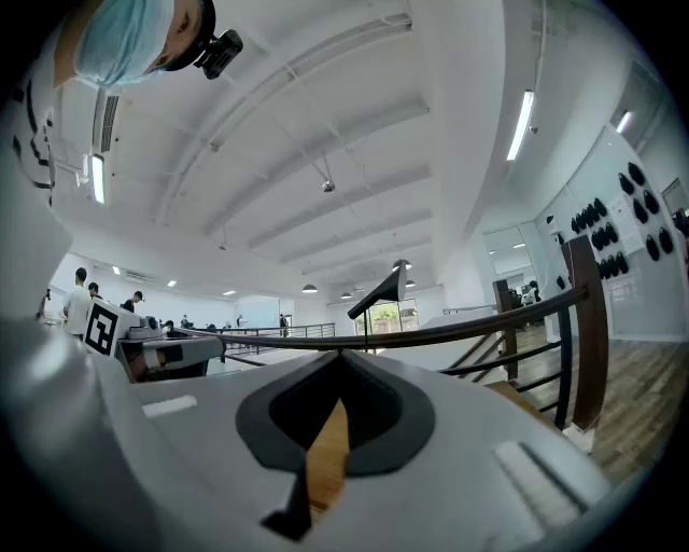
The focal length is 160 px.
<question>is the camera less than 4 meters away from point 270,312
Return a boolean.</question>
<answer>False</answer>
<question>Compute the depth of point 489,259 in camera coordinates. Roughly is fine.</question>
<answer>About 2.5 meters.</answer>
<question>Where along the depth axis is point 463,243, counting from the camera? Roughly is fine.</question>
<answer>About 2.6 meters.</answer>
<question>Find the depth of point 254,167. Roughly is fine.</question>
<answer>About 2.4 meters.</answer>
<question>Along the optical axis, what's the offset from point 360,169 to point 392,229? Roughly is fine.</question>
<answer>About 1.8 meters.</answer>
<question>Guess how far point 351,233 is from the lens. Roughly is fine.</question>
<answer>About 4.9 meters.</answer>
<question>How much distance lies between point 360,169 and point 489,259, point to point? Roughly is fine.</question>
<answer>About 3.0 meters.</answer>
